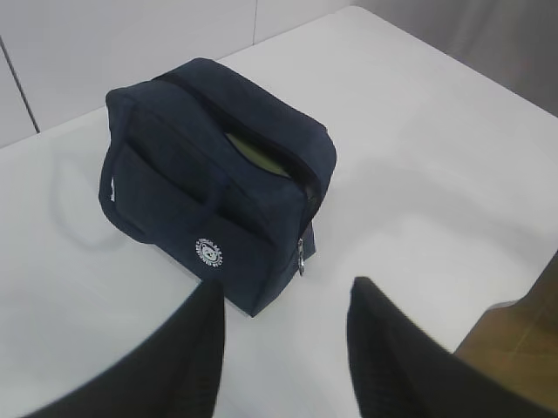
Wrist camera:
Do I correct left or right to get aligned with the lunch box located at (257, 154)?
left

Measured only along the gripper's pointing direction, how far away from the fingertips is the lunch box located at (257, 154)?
~27.8 cm

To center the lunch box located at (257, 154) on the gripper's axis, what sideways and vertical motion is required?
left: 2.4 cm and down: 3.4 cm

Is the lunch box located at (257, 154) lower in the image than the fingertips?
no

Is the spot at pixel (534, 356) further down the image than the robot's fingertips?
yes

